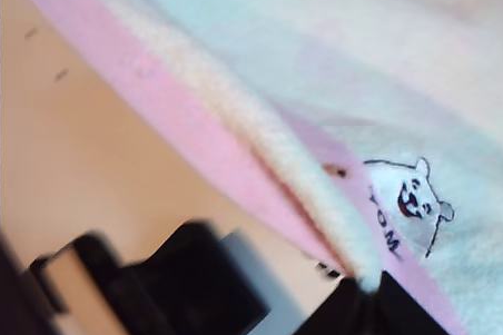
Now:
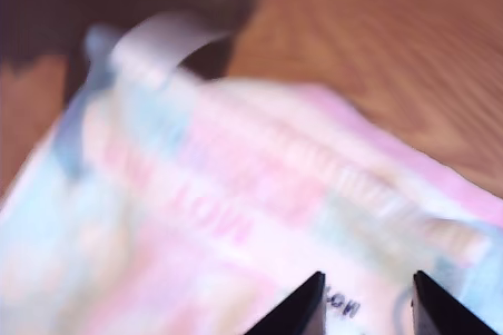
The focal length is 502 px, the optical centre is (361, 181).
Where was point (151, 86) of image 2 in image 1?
out of view
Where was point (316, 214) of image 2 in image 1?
out of view
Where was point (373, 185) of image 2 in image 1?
out of view
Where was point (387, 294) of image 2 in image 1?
out of view
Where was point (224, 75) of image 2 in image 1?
out of view
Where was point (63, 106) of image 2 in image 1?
out of view
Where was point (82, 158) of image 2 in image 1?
out of view
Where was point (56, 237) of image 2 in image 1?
out of view
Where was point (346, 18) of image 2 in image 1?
out of view
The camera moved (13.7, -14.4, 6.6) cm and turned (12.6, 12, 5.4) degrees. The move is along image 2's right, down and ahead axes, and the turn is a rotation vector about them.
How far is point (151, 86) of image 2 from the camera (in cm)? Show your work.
In image 1: out of view, so can't triangulate
Estimated depth ≈ 23.9 cm
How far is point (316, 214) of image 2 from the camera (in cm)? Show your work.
In image 1: out of view, so can't triangulate
Estimated depth ≈ 23.4 cm
